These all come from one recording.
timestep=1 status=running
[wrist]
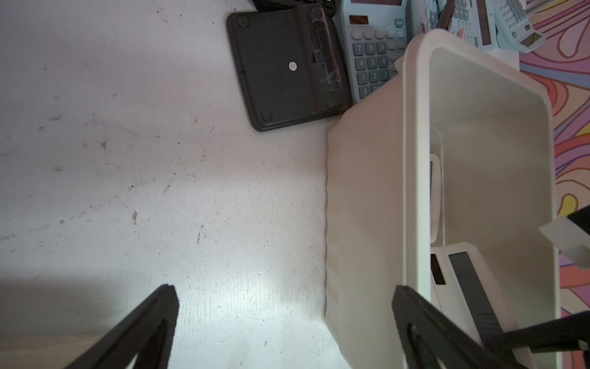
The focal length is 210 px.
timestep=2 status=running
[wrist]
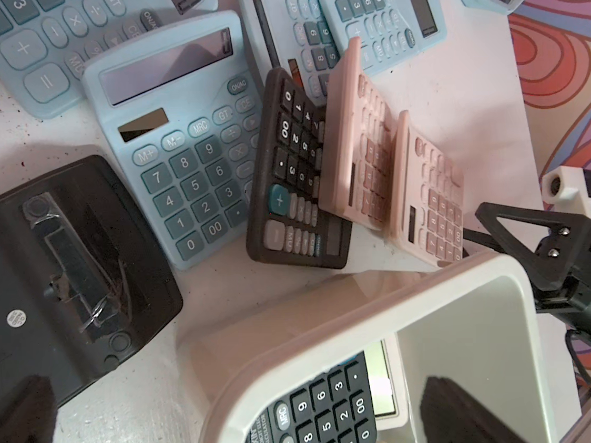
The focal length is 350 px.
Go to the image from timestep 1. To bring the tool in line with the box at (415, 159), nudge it right.
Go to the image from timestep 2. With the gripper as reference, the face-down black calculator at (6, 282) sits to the left.
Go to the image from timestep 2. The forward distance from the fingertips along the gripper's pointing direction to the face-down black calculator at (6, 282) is 0.09 m.
